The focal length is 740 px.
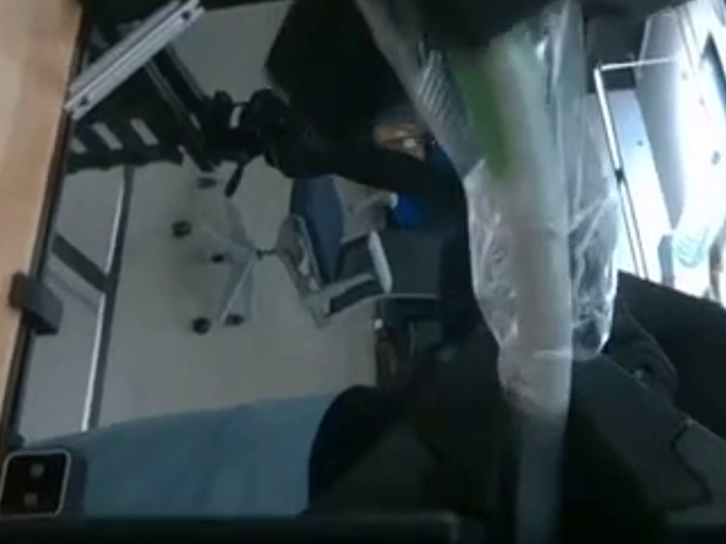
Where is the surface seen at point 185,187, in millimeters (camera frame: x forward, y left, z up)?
(3085, 705, 345)

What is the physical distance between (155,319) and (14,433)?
7.397 feet

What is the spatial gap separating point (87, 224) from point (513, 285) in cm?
245.2

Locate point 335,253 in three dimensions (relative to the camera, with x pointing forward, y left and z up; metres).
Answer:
(3.112, 0.103, 0.079)

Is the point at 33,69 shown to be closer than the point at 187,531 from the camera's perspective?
No

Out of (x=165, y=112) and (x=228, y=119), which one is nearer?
(x=165, y=112)

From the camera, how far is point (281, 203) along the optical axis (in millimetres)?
3631

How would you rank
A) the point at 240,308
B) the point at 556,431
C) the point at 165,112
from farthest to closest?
the point at 240,308 → the point at 165,112 → the point at 556,431

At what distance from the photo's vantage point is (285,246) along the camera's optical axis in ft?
9.999

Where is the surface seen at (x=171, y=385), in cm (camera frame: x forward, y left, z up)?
(281.2, 68.0, -40.8)

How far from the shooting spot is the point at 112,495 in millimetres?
537

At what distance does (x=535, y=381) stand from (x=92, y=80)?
0.662m

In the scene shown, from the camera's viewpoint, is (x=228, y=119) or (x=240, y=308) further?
(x=240, y=308)

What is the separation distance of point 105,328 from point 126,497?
1993mm

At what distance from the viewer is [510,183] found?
0.235ft

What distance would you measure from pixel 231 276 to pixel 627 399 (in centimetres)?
319.9

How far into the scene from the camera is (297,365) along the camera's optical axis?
4015mm

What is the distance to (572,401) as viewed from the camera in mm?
80

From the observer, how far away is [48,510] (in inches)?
20.33

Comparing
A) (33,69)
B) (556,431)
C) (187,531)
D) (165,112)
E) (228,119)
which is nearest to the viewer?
(187,531)

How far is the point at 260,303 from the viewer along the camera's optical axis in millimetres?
3589

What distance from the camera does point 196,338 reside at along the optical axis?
304.9 cm
